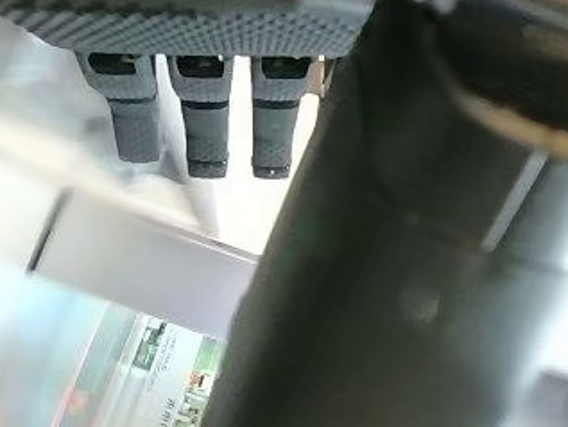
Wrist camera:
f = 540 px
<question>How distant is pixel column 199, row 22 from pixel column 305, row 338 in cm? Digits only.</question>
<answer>4</answer>
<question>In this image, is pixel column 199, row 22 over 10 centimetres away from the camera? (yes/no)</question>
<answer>No.</answer>
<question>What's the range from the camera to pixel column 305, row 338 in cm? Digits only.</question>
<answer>7</answer>
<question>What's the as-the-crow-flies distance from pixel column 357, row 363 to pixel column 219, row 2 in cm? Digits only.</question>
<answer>5</answer>
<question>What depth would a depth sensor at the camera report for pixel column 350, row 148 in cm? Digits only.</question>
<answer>6</answer>
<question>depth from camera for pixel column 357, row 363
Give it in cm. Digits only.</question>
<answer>7</answer>
